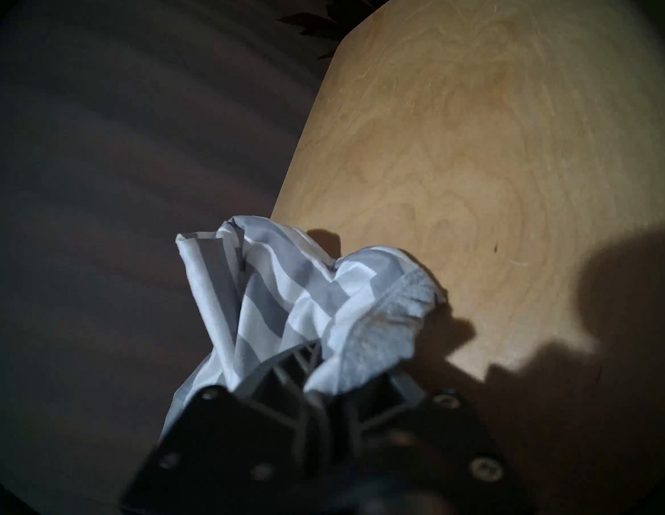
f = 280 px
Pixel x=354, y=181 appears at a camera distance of 181 mm.
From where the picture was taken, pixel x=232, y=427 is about 62 mm away.
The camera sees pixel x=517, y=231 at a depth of 90 mm.
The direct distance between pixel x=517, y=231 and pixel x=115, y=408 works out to 891 mm.
